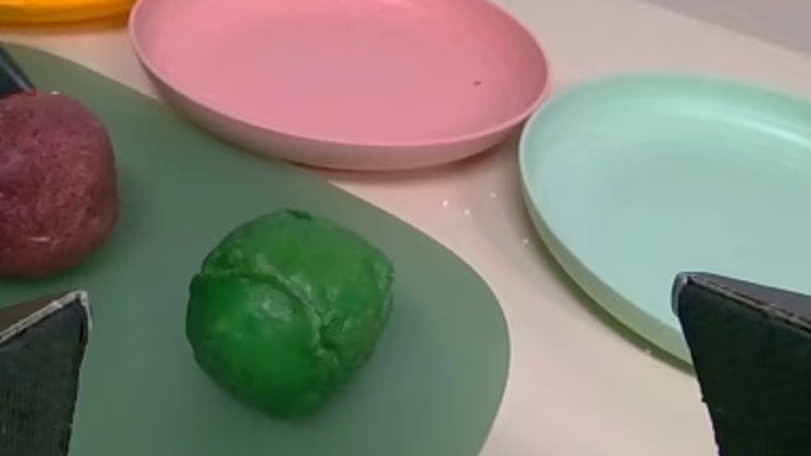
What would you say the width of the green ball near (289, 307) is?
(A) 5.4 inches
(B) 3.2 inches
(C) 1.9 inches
(C)
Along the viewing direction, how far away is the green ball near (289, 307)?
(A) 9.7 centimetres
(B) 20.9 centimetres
(B)
